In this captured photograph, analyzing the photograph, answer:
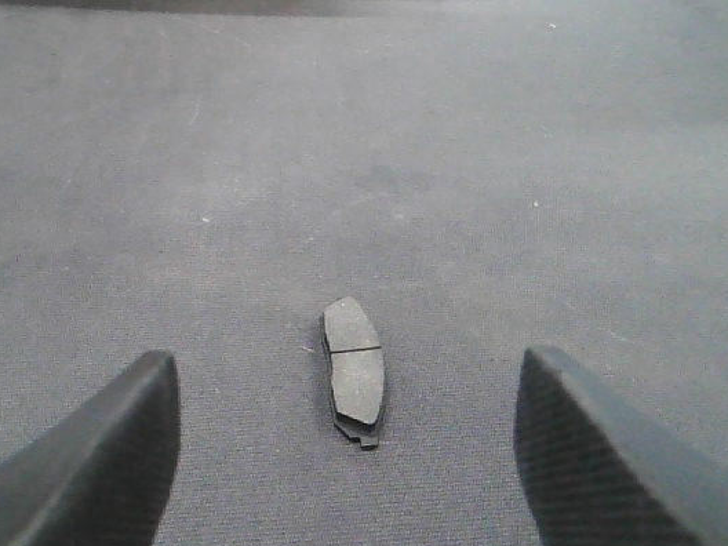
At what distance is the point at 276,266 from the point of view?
0.502 meters

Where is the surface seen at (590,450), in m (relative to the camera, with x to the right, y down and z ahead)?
(0.030, 0.023, 0.093)

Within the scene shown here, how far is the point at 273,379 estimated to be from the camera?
0.426 meters

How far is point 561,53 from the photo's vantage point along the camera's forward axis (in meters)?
0.824

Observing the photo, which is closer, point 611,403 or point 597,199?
point 611,403

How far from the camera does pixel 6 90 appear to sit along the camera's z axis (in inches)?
26.48

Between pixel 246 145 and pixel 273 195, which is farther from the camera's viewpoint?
pixel 246 145

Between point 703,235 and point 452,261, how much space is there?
0.215 meters

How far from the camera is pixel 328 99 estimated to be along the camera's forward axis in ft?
2.297

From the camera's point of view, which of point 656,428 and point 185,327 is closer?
point 656,428

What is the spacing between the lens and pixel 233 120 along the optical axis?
2.153 ft

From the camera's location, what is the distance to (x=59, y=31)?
0.788 meters

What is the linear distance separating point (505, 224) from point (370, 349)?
0.189m

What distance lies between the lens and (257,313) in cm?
46.6

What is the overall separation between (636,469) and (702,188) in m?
0.606

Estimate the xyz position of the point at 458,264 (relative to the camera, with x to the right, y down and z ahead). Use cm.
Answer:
(7.2, -0.7, 51.7)

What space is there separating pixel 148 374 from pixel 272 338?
34.8 cm

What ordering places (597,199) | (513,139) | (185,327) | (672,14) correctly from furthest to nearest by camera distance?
(672,14) > (513,139) > (597,199) > (185,327)

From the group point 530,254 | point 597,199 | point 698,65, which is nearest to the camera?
point 530,254

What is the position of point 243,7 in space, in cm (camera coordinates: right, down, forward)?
(-15.9, -35.1, 87.8)

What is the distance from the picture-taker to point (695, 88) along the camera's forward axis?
0.770 metres

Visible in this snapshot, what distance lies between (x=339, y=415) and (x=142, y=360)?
298 millimetres
